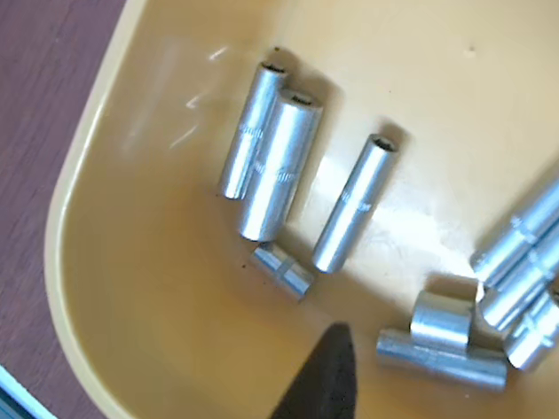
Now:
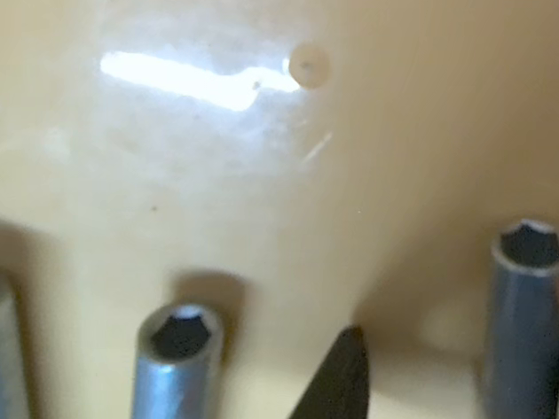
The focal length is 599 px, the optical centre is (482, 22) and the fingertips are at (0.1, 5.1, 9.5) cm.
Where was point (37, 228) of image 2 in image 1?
[338, 86]
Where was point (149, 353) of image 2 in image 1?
[373, 144]
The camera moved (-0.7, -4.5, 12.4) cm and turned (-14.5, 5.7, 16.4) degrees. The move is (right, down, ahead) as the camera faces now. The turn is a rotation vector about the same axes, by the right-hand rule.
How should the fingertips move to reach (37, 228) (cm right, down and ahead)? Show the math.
In image 1: (338, 86)
Lens distortion: small
Corrected for the turn = (338, 86) rotated by (14.5, -5.7, -16.4) degrees = (277, -17)
Parallax in y = -17 - 228 = -245 px
Pixels from centre = -17 - 22 = -39 px
Depth = (focal length · move down - pixels from centre · move ahead) / parallax = (599 · (-4.5) - (-39) · 12.4) / (-245) = (-2695.5 - (-483.6)) / (-245) = -2211.9 / (-245) = 9.0 cm
Right of the camera ≈ -6.7 cm
Down from the camera ≈ 2.9 cm
From the fingertips = (right, down, depth) - fingertips = (-6.7, 2.9, 9.0) - (0.1, 5.1, 9.5) = (-6.8, -2.2, -0.5) cm
Would the fingertips close on that exact spot? no
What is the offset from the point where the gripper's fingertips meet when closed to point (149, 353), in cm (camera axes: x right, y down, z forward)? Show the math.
In image 1: (373, 144)
Lens distortion: small
Corrected for the turn = (373, 144) rotated by (14.5, -5.7, -16.4) degrees = (332, 28)
Parallax in y = 28 - 353 = -325 px
Pixels from centre = 28 - 22 = 6 px
Depth = (focal length · move down - pixels from centre · move ahead) / parallax = (599 · (-4.5) - 6 · 12.4) / (-325) = (-2695.5 - 74.4) / (-325) = -2769.9 / (-325) = 8.5 cm
Right of the camera ≈ -4.7 cm
Down from the camera ≈ 4.4 cm
From the fingertips = (right, down, depth) - fingertips = (-4.7, 4.4, 8.5) - (0.1, 5.1, 9.5) = (-4.8, -0.7, -1.0) cm
Would the fingertips close on that exact spot? maybe
